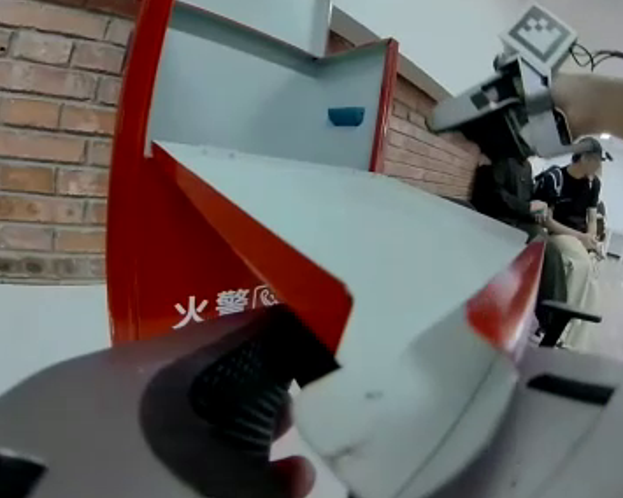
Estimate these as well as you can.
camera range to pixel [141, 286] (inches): 8
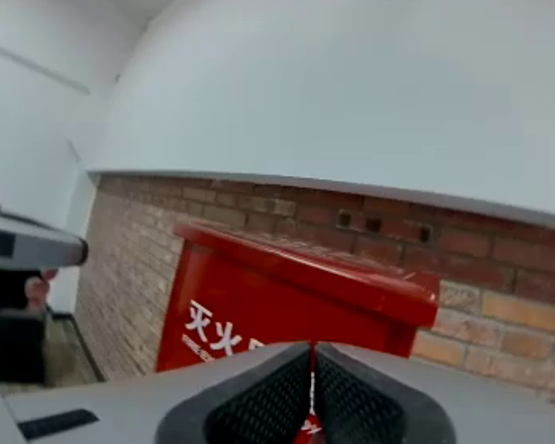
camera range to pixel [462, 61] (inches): 14
